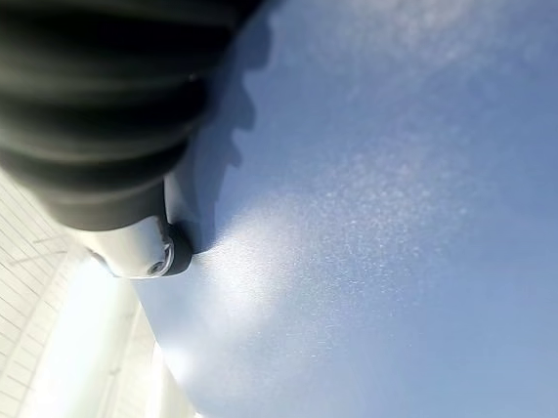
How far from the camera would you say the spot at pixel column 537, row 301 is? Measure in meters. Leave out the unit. 0.073
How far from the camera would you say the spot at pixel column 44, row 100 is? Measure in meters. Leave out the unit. 0.054
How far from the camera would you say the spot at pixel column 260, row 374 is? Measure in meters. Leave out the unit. 0.134
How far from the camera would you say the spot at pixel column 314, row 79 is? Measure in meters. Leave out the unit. 0.065
